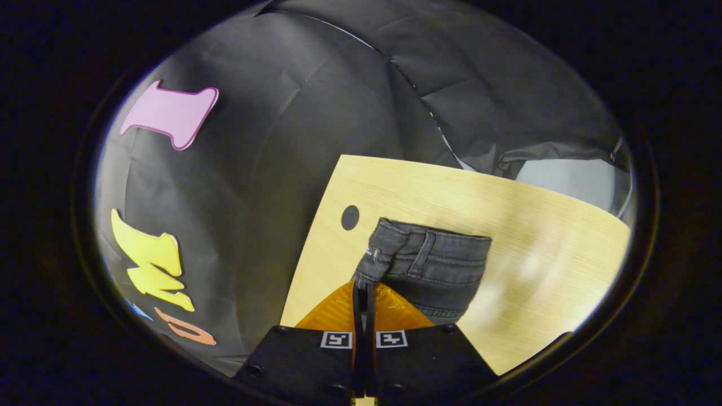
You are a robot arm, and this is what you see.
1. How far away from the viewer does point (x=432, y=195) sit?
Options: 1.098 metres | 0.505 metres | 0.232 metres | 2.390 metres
0.232 metres
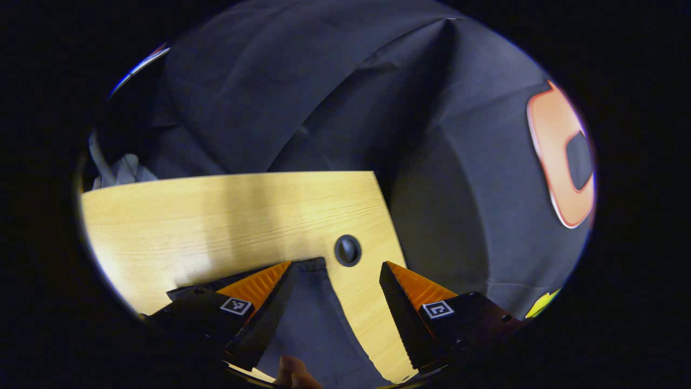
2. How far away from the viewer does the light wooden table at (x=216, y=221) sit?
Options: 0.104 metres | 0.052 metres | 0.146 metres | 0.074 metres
0.146 metres
